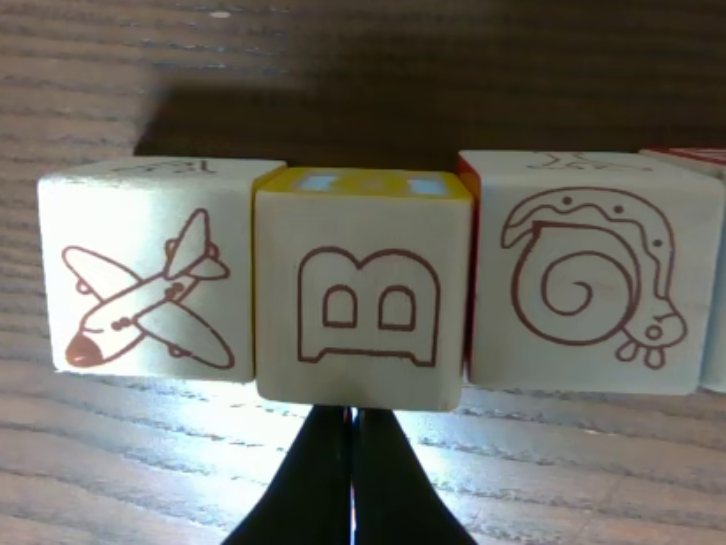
Pushing the snail in a straight line until it touches the airplane: which way does the snail travel in the camera's view, left or right?
Answer:
left
If the airplane slid into the snail, which way would the snail get knocked from the camera's view, left or right?
Answer:
right
